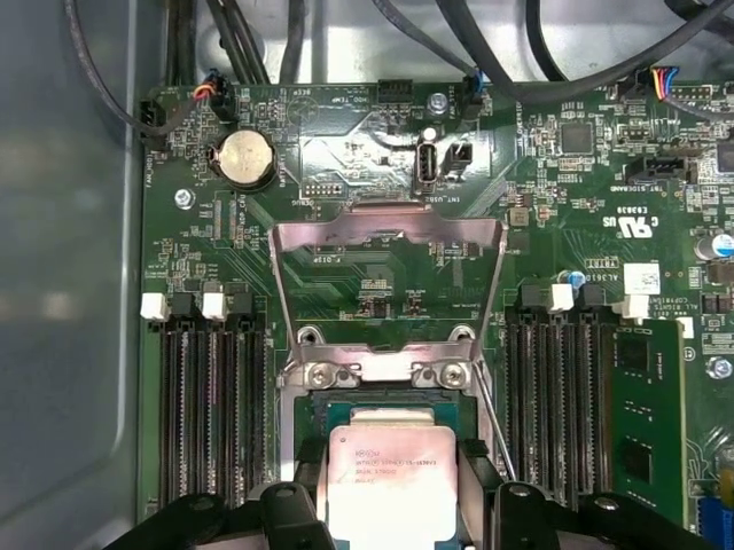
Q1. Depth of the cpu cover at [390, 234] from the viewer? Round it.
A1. 17 cm.

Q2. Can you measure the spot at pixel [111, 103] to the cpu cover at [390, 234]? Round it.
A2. 10 cm.

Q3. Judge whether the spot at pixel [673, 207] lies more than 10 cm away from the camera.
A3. Yes.

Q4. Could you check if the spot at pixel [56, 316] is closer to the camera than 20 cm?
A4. Yes.

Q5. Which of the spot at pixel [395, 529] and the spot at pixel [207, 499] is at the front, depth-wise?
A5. The spot at pixel [207, 499].

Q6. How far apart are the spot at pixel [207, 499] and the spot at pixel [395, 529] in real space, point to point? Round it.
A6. 7 cm.

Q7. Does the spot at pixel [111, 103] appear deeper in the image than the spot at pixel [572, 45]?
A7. No.

